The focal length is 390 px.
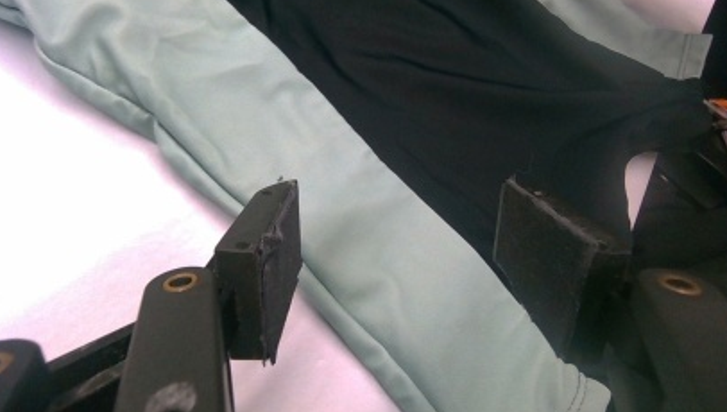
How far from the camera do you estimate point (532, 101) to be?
0.22 m

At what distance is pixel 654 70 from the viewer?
0.27 m

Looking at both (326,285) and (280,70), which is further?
(280,70)

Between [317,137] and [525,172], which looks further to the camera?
[525,172]

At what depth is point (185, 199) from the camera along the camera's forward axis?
5.73 inches

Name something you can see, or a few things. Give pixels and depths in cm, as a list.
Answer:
- green panel (357,197): 16.7 cm

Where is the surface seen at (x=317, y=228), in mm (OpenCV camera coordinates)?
(-18, 9, 154)

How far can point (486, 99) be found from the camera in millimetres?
210

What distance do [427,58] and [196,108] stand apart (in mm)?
125

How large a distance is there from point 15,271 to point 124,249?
31 mm

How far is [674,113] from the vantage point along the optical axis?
24.0 centimetres

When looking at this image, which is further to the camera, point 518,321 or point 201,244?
point 518,321

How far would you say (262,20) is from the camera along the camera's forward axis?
6.87 inches

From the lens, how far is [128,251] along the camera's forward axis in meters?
0.13

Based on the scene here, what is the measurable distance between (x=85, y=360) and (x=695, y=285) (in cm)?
10.0

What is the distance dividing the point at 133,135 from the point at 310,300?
0.10 metres

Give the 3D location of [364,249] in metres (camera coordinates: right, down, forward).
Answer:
(0.000, 0.018, 0.158)

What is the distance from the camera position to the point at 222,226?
0.14 metres
